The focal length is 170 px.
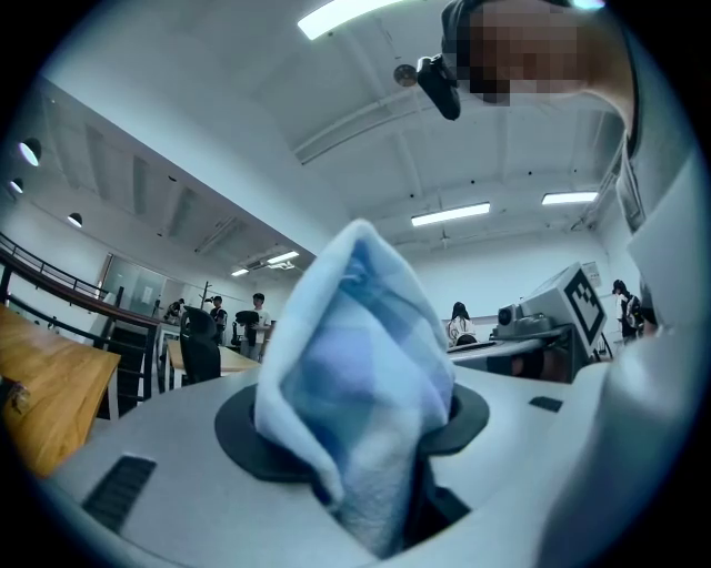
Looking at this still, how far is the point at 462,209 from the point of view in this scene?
204.1 centimetres

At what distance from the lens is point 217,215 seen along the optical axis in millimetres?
3208

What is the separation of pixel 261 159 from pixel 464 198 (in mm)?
3196

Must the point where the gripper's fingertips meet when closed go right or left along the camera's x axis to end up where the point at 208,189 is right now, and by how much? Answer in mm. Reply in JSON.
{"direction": "left", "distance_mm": 1256}

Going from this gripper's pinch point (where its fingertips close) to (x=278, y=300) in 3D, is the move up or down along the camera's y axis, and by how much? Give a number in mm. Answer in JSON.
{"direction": "down", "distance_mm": 612}

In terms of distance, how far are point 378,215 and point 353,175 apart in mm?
912

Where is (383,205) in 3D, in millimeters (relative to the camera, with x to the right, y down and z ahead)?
(573, -1412, 3002)

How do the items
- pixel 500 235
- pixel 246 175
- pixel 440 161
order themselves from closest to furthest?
pixel 246 175 → pixel 440 161 → pixel 500 235

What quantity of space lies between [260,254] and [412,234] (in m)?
4.362

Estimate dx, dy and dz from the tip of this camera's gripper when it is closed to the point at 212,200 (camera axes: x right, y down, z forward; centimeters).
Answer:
(-130.7, -79.1, 108.1)

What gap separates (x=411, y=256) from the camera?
380.8 cm

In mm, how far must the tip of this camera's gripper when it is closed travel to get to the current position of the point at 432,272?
3828

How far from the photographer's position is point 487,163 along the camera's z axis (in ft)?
5.988

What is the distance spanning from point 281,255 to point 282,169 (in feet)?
7.675

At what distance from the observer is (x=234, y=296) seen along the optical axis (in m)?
5.400

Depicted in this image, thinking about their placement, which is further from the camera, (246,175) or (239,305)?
(239,305)

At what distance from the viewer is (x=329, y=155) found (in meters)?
1.989

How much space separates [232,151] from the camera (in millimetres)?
1214

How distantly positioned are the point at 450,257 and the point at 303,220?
313.0 centimetres

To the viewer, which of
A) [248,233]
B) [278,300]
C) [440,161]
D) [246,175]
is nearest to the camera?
[246,175]

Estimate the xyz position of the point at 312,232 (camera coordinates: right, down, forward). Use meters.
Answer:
(-0.560, -0.653, 2.214)

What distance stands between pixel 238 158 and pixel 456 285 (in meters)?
4.103

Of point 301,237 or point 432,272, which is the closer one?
point 301,237

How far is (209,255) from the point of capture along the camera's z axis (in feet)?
15.720

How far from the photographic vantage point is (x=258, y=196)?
150.1 cm

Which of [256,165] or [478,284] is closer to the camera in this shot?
[256,165]

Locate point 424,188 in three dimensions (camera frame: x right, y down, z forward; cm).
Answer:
(120.2, -155.6, 249.9)
